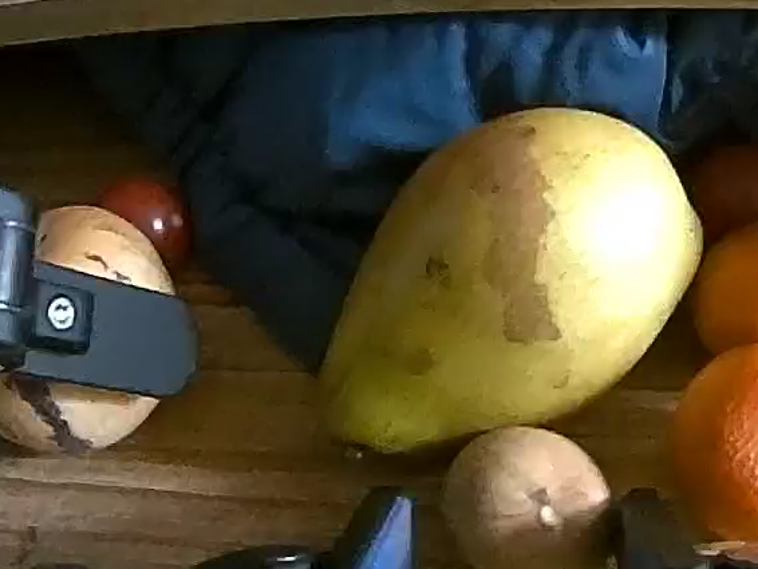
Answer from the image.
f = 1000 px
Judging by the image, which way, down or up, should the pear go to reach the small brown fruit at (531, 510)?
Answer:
down
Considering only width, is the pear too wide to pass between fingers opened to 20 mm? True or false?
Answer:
true
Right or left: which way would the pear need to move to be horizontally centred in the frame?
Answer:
left
